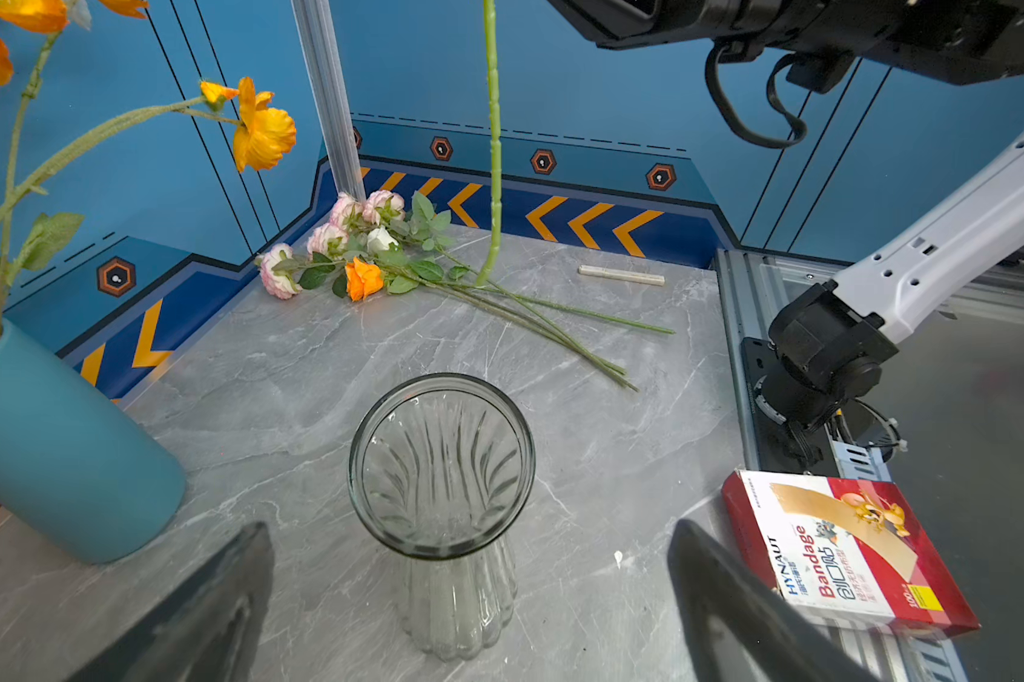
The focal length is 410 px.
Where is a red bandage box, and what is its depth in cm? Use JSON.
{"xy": [831, 537], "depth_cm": 34.2}
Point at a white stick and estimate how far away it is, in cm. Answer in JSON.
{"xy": [653, 279], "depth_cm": 65.0}
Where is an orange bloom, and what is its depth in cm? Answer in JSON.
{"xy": [266, 135], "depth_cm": 34.0}
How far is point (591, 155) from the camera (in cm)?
69.1
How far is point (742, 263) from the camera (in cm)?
68.1
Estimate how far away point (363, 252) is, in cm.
65.7
